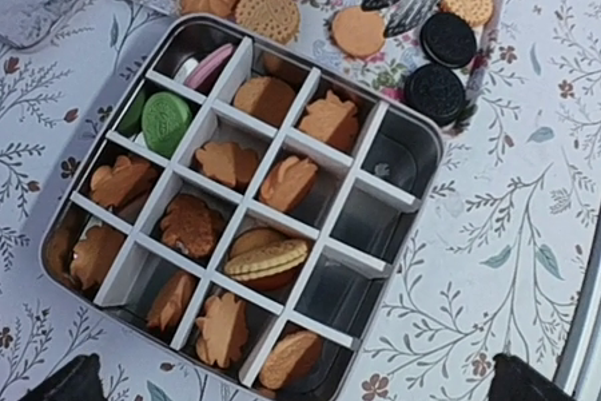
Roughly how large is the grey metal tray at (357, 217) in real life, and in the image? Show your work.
Physical size ≈ 18.4 cm
Edge pixels: (101, 136), (388, 280)
Size in the image = sqrt((388 - 101)^2 + (280 - 136)^2) = 321 px
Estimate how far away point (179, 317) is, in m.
0.23
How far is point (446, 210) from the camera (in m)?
0.30
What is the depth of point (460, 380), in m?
0.27
